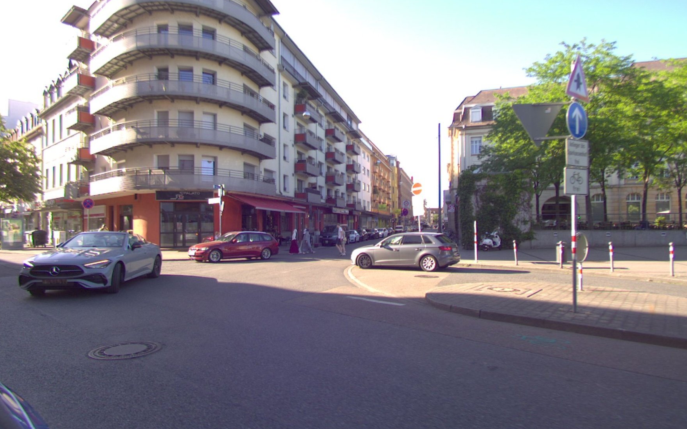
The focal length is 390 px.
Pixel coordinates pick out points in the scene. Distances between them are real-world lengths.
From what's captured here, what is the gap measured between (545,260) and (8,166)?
40.0 metres

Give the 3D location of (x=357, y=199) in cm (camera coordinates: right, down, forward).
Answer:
(242, -246, 6599)

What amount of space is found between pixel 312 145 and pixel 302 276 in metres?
28.7

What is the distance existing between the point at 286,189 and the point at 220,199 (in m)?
15.1

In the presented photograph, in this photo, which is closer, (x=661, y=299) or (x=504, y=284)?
(x=661, y=299)

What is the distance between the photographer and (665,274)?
38.9 feet

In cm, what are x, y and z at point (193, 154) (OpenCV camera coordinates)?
(-988, -384, 2538)

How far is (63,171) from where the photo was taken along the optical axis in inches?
1409

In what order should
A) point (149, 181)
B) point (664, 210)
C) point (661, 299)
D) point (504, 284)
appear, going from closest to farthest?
point (661, 299) < point (504, 284) < point (149, 181) < point (664, 210)

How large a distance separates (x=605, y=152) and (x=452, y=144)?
4681 cm

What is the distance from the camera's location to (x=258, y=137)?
27.7 metres

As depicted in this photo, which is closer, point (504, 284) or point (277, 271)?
point (504, 284)

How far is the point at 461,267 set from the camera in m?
15.1

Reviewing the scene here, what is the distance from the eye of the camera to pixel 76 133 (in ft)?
110

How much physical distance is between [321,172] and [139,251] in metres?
37.5

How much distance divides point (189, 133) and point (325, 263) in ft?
42.3

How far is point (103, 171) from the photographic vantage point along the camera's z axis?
29.7m

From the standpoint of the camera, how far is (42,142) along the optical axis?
40.5 metres

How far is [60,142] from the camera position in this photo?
119 ft

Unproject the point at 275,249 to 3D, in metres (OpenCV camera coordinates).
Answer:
(-3.47, 1.72, 19.86)

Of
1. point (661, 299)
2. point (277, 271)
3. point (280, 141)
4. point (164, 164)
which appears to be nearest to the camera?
point (661, 299)

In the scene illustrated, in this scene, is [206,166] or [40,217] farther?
[40,217]

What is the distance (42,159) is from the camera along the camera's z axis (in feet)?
113
